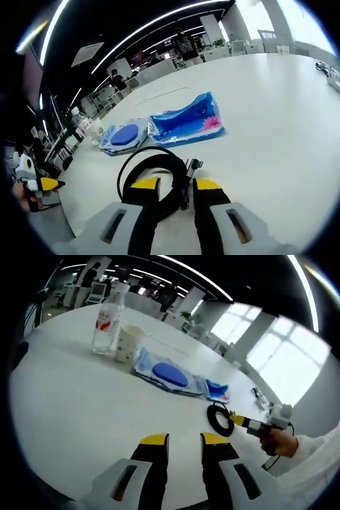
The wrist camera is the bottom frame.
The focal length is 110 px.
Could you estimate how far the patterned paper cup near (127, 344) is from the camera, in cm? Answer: 21.9 cm from the camera.
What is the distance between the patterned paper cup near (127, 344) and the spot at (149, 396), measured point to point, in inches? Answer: About 5.0 in.
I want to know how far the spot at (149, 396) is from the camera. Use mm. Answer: The spot at (149, 396) sits about 230 mm away.
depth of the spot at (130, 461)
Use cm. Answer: 5.9 cm.
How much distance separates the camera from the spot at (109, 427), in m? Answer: About 0.136 m from the camera.
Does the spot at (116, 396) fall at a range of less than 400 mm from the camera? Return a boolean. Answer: true
